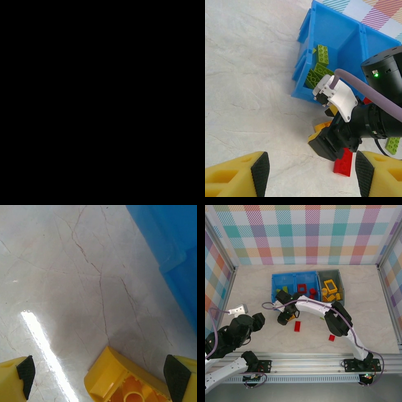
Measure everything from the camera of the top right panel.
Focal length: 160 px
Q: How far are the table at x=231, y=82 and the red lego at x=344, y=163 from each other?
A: About 30.7 cm, straight-line.
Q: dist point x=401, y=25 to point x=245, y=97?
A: Approximately 65.7 cm.
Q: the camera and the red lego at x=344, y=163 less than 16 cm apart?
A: No.
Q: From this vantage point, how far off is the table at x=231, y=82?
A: Roughly 35.8 cm.
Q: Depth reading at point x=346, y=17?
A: It's about 42.5 cm away.
